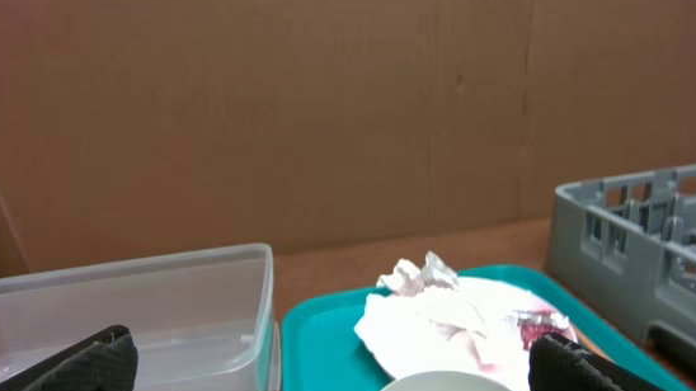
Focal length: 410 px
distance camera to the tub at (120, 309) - 421 mm
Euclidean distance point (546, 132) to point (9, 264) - 860 mm
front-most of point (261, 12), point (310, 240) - Point (261, 12)
